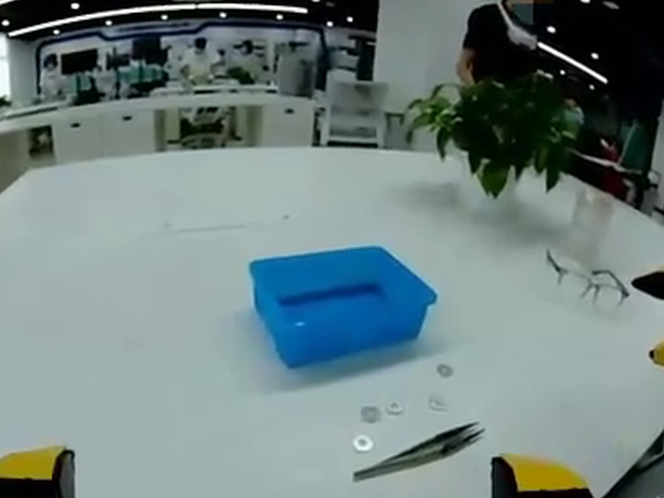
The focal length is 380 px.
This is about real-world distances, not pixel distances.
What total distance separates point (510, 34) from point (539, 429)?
64.16 inches

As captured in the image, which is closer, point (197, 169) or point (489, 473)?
point (489, 473)

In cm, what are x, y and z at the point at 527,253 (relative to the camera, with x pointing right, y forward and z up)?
(36.5, 64.1, -0.3)

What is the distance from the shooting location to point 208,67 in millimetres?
4656

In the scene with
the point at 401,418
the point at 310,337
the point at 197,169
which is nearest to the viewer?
the point at 401,418

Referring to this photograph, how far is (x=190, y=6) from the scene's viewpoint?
4316 mm

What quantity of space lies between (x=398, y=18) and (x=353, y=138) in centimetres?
154.4

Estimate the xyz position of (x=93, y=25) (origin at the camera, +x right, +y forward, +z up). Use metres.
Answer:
(-3.290, 3.963, 3.336)

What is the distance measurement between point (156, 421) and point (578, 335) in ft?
1.665

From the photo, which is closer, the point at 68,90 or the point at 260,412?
the point at 260,412

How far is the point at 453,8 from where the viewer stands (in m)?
2.674

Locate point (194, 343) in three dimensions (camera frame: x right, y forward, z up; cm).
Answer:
(-13.4, 34.6, -9.2)

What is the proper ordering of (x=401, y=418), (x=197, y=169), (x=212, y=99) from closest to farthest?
(x=401, y=418)
(x=197, y=169)
(x=212, y=99)

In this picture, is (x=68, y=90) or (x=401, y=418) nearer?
(x=401, y=418)

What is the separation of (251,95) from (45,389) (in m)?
2.997

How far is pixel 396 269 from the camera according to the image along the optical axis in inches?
17.04

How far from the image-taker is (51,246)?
0.474 meters

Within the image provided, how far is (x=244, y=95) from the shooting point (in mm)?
2828

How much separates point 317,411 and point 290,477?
6.8 centimetres

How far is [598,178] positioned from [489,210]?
1266 mm

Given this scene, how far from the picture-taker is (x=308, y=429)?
0.275 meters

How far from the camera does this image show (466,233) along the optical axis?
678mm

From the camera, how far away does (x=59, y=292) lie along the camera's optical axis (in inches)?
14.95
